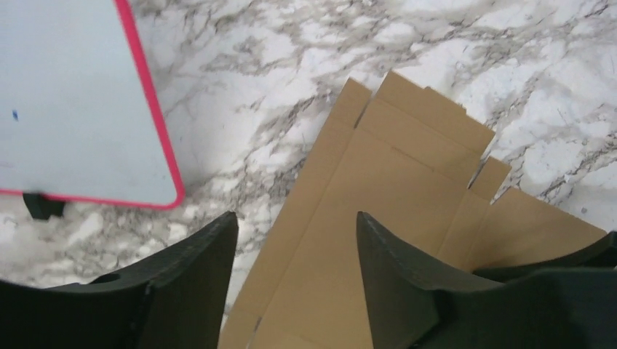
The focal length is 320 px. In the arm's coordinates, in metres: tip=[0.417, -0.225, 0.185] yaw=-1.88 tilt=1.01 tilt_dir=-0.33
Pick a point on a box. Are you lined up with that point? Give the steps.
Box: pixel (395, 166)
Where the gripper would land if it went straight down: (296, 220)
Offset right in the image ≈ 0.098 m
Offset up in the image ≈ 0.052 m
Image right, in the arm's axes = (cos(yaw), sin(yaw)) = (cos(-1.88), sin(-1.88)) = (-0.304, -0.953)
Image up, in the arm's axes = (-sin(yaw), cos(yaw)) = (0.953, -0.304)
Move = offset right × image right + offset up × image up = 0.098 × (-0.304, -0.953) + 0.052 × (0.953, -0.304) = (0.020, -0.109) m
Target = tip + move = (0.417, -0.225) + (0.020, -0.109) = (0.437, -0.334) m
Length of the move = √(0.020² + (-0.109)²) = 0.111 m
Lined up (within 0.02 m)? 0.111 ≥ 0.02, so no
